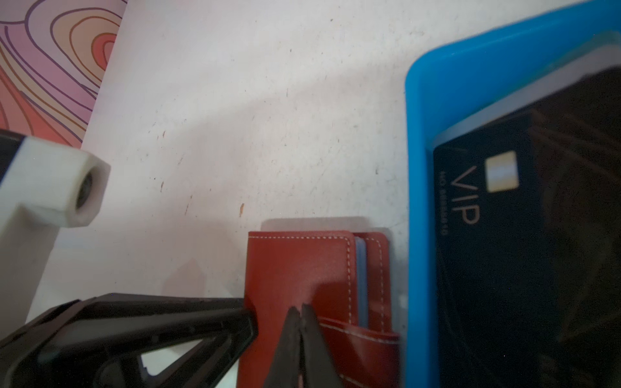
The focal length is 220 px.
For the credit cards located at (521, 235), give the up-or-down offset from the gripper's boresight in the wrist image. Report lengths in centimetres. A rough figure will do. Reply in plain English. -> Nudge it 5cm up.
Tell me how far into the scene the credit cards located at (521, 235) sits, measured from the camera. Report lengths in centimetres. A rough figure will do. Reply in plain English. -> It's about 6cm away.
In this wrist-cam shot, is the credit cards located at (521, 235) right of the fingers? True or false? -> true
